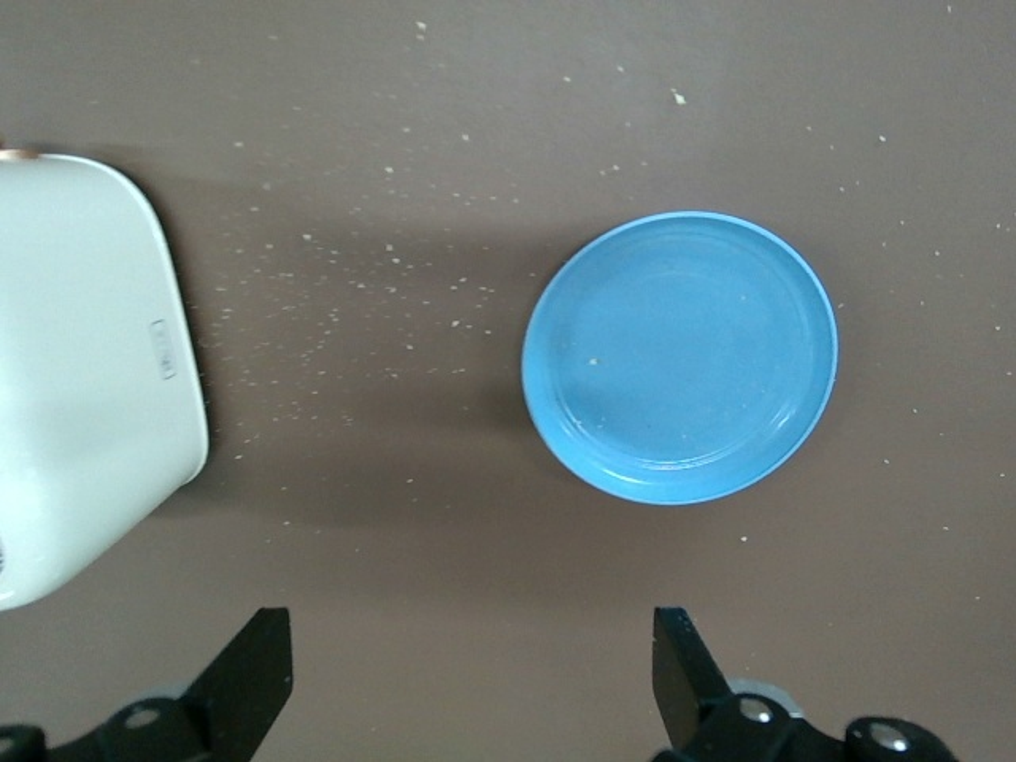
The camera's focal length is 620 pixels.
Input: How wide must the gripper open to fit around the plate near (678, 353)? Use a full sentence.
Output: The physical width of the plate near (678, 353) comes out to 19.7 centimeters.
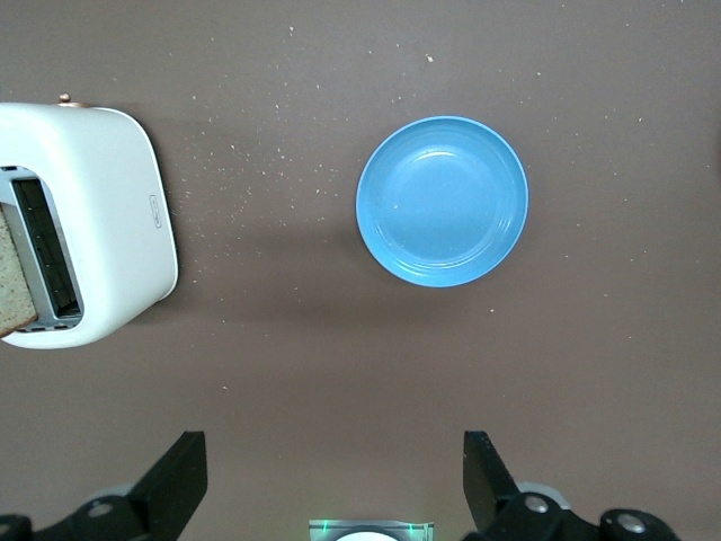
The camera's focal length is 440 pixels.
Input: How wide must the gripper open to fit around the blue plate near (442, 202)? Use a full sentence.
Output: The physical width of the blue plate near (442, 202) comes out to 19.7 centimeters.
